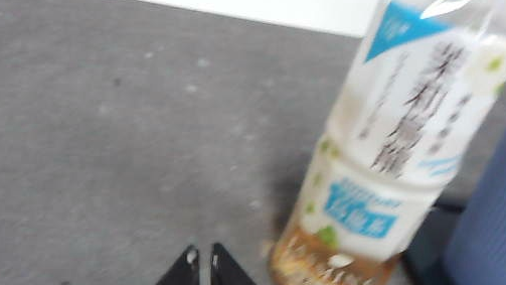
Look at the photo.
Find: distance between gripper tips and the bottle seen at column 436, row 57.
[A] 4.8 inches [B] 0.6 inches [C] 2.4 inches [D] 1.2 inches
Answer: [A] 4.8 inches
Tell me the gap between the fingertips and the blue cup.
[A] 9.3 inches [B] 18.1 inches
Answer: [A] 9.3 inches
